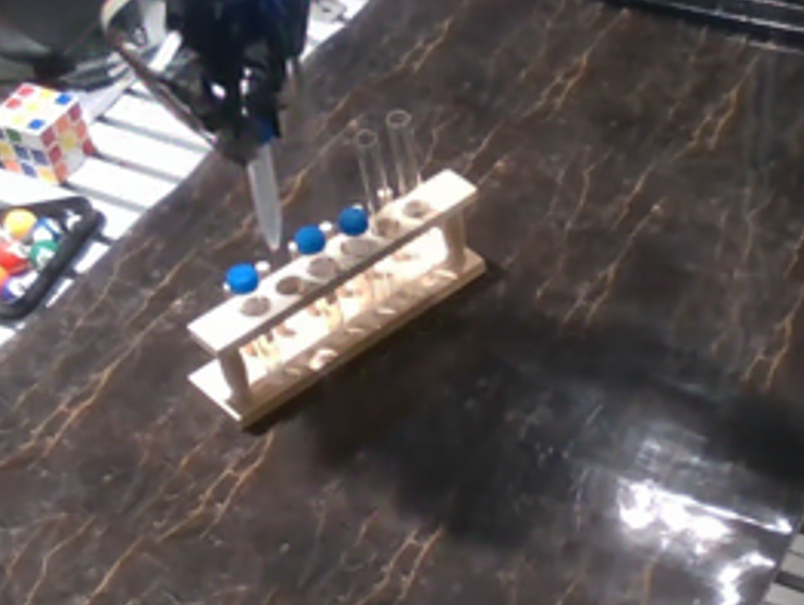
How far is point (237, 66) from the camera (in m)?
0.82
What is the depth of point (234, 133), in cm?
85.8
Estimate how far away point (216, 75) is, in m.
0.82
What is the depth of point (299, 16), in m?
0.85
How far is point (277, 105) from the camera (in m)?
0.88
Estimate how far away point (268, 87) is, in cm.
86.8
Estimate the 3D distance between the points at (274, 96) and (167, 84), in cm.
10.1
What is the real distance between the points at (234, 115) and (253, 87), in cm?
4.3
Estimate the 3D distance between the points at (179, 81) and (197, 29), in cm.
3.0
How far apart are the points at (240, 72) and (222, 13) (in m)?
0.04
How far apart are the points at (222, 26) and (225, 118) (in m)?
0.06
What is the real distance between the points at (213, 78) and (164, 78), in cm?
4.9
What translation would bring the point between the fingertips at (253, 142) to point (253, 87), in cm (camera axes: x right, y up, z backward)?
0.3, 3.1, 1.5
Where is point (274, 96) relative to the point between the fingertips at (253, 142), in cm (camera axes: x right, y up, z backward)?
1.8, 2.4, 2.0
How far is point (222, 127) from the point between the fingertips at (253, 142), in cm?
4.5
